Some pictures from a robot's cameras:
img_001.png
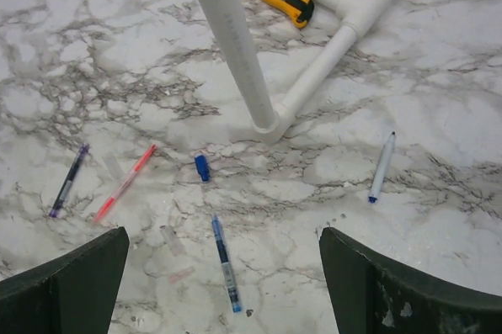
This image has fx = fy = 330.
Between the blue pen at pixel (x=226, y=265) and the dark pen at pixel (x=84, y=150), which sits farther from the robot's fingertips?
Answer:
dark pen
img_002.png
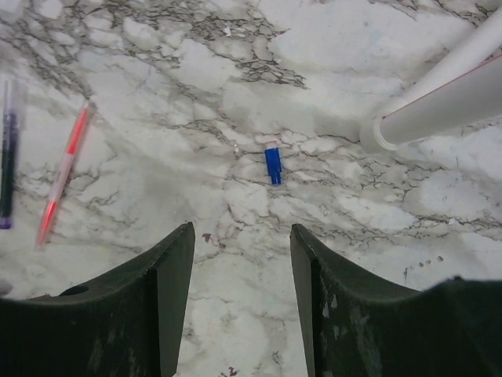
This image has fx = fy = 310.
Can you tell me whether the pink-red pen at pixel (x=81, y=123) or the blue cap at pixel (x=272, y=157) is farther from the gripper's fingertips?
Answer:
pink-red pen
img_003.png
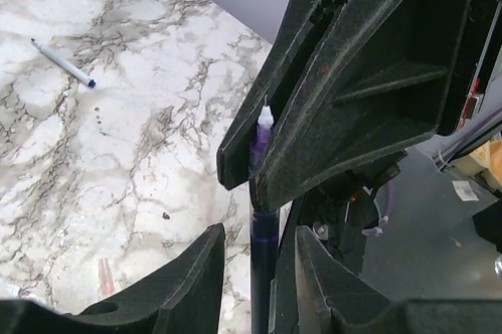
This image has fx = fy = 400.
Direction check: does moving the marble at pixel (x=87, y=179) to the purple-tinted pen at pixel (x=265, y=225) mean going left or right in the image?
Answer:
right
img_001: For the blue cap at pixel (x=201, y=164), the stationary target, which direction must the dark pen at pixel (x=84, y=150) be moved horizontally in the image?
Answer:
right
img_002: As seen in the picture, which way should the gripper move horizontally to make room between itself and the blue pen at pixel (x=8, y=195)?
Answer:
right
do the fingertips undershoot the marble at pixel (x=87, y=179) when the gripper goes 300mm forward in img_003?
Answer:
no
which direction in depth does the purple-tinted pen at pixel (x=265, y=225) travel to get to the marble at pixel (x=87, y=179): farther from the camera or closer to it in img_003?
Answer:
farther
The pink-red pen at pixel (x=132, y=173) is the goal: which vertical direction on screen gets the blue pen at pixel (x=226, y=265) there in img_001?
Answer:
up
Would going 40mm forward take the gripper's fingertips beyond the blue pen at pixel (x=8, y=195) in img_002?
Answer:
no
